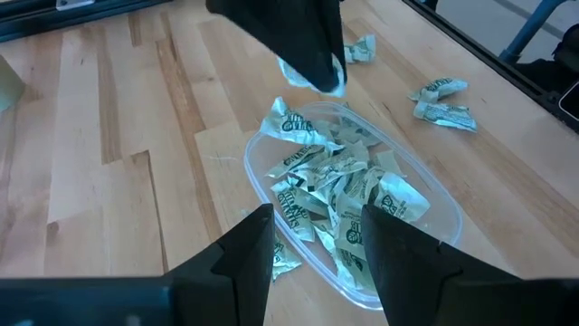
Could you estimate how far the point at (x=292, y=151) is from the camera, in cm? 26.4cm
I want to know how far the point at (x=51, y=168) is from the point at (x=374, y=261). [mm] 306mm
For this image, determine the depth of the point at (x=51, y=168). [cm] 26.8cm
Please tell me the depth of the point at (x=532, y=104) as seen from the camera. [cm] 28.0cm
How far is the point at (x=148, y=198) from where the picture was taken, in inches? 9.6in
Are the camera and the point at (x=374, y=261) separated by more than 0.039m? yes
